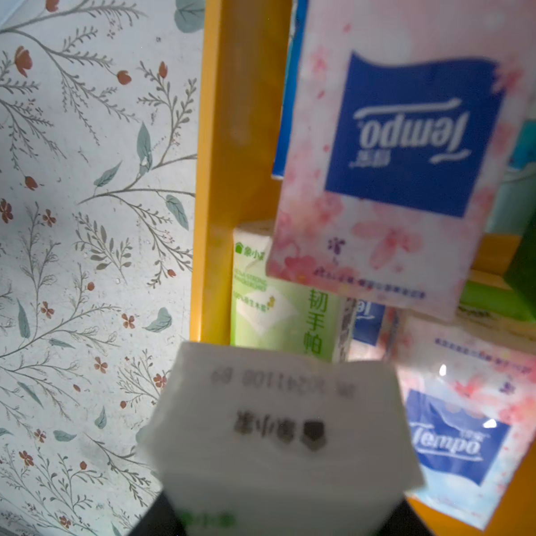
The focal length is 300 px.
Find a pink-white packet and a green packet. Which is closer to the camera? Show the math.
Pink-white packet: pixel (417, 79), depth ≈ 6.3 cm
Green packet: pixel (286, 317), depth ≈ 11.4 cm
Compare the depths: 6.3 < 11.4
Closer to the camera: pink-white packet
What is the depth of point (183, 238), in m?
0.20
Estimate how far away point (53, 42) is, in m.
0.19
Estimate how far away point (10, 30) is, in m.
0.20
